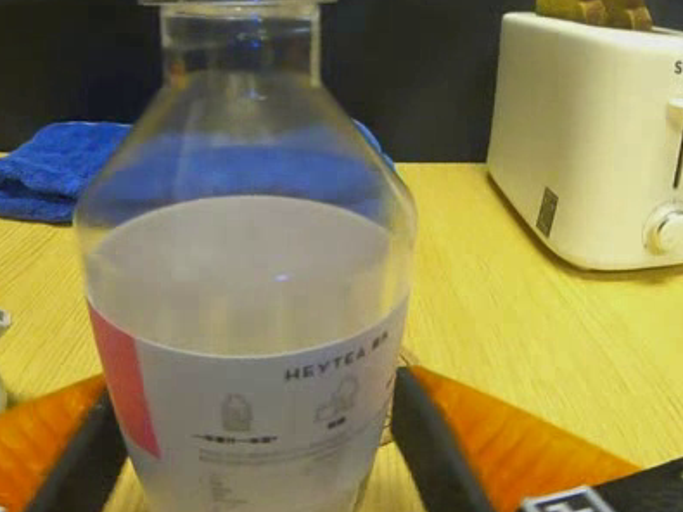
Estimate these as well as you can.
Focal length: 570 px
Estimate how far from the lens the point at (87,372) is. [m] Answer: Around 0.212 m.
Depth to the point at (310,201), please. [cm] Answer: Around 8.1 cm.
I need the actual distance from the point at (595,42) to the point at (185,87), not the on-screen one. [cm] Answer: Around 24.7 cm.
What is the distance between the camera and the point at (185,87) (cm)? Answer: Around 8.1 cm.
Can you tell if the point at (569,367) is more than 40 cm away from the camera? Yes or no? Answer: No.
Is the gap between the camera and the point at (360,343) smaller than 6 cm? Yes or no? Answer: No.
